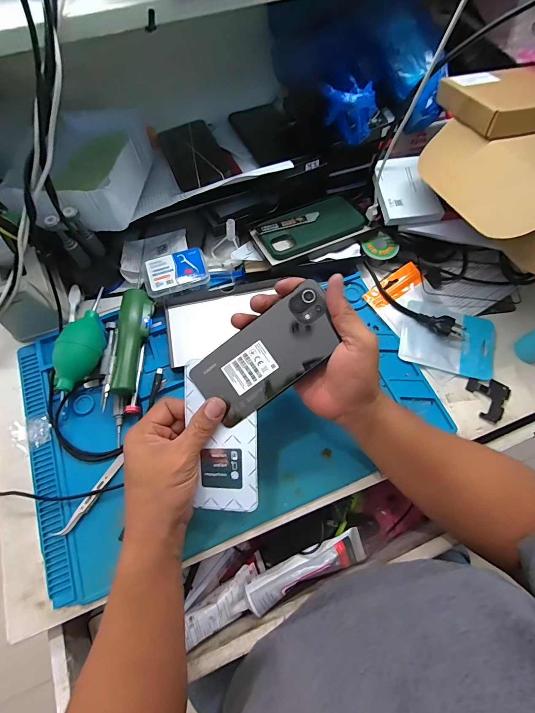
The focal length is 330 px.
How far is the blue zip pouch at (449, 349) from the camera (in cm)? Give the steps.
Edge pixels: (402, 326), (495, 351)
Actual size ≈ 12.8 cm
Size in pixels = √((495 − 402)² + (351 − 326)²) = 96 px
Distance = focal length × actual size ÷ size in pixels = 330 × 12.8 ÷ 96 = 44.0 cm
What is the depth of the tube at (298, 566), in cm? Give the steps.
Edge pixels: (247, 603), (362, 540)
Actual size ≈ 15.2 cm
Size in pixels = √((362 − 247)² + (603 − 540)²) = 131 px
Distance = focal length × actual size ÷ size in pixels = 330 × 15.2 ÷ 131 = 38.3 cm
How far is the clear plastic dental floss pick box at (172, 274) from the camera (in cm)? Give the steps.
Edge pixels: (144, 282), (206, 265)
Actual size ≈ 8.7 cm
Size in pixels = √((206 − 144)² + (282 − 265)²) = 64 px
Distance = focal length × actual size ÷ size in pixels = 330 × 8.7 ÷ 64 = 44.9 cm
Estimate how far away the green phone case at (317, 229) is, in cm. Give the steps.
Edge pixels: (264, 247), (357, 210)
Actual size ≈ 14.7 cm
Size in pixels = √((357 − 264)² + (247 − 210)²) = 100 px
Distance = focal length × actual size ÷ size in pixels = 330 × 14.7 ÷ 100 = 48.5 cm
